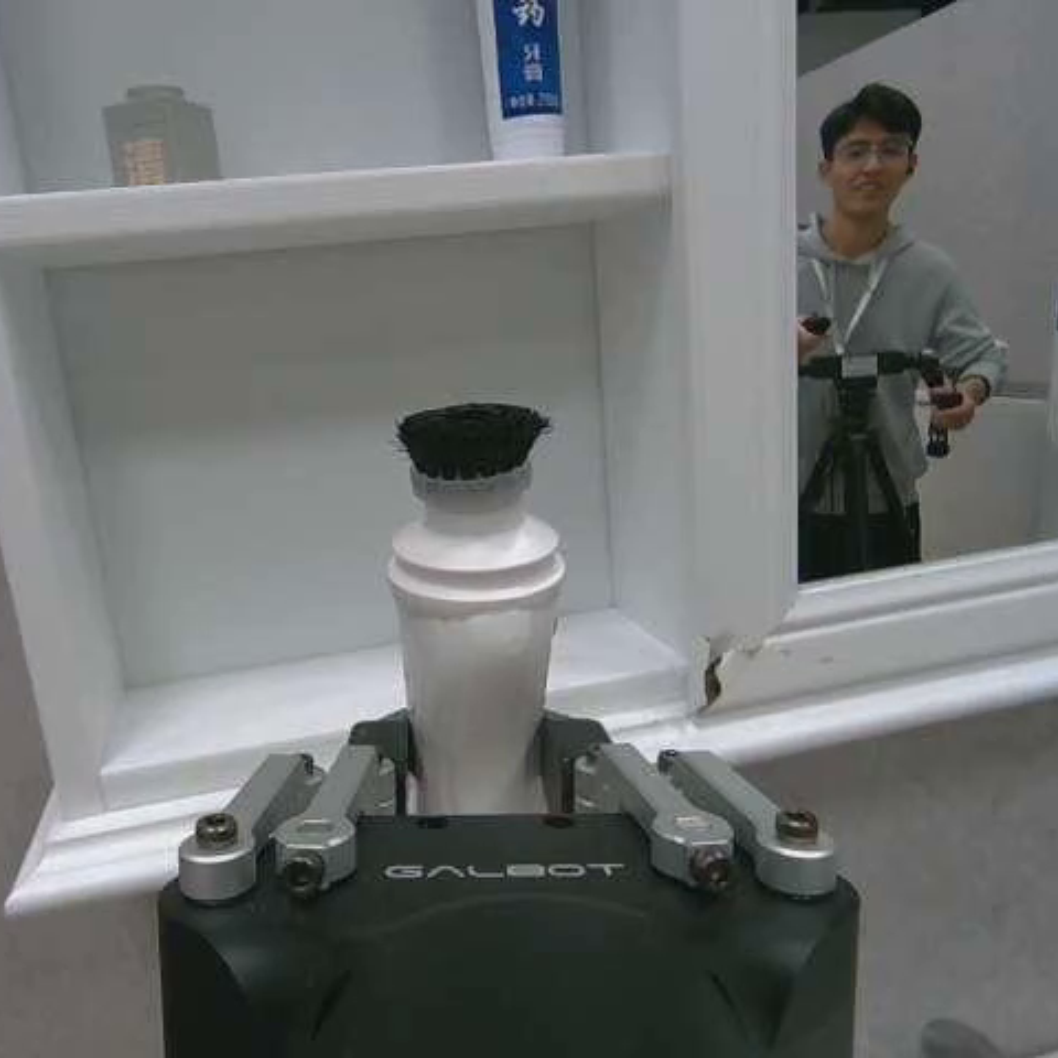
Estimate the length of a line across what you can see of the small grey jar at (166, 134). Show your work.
Real size ≈ 4.2 cm
Endpoints: (108, 142), (213, 128)
Size in pixels = √((213 − 108)² + (142 − 128)²) = 106 px
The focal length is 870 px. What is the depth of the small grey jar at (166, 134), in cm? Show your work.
Distance = focal length × real size / size in pixels = 870 × 4.2 / 106 = 34.5 cm
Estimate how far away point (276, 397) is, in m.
0.420
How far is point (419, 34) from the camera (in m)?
0.389
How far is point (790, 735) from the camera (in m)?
0.388
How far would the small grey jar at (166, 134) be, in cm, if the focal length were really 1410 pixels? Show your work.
Distance = focal length × real size / size in pixels = 1410 × 4.2 / 106 = 55.9 cm
